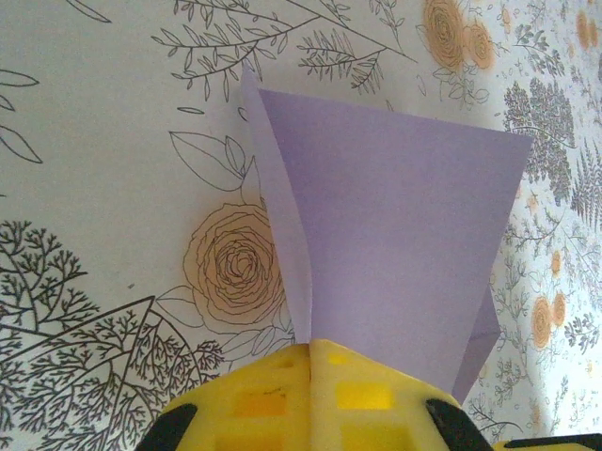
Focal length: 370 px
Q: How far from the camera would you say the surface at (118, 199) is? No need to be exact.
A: 4 in
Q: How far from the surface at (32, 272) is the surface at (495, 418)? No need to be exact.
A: 10 in
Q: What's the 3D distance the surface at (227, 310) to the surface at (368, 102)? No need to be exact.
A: 4 in
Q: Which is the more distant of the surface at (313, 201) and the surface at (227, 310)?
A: the surface at (313, 201)
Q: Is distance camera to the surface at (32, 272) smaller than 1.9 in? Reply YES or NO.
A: NO
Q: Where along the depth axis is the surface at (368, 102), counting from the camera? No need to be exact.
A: 6 in
